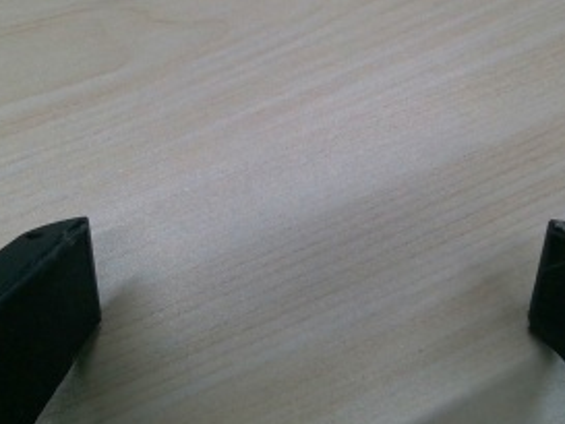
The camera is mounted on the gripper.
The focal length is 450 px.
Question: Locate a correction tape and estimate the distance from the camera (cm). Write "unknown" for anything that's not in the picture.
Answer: unknown

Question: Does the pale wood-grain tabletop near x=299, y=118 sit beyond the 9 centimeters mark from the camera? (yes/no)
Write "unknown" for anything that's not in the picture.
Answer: yes

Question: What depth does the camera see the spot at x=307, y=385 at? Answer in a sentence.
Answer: The image puts the spot at x=307, y=385 at a depth of 9.7 centimeters.

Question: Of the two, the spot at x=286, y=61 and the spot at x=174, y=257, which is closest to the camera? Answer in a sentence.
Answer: For the spot at x=286, y=61 versus the spot at x=174, y=257, closer to the camera is the spot at x=174, y=257.

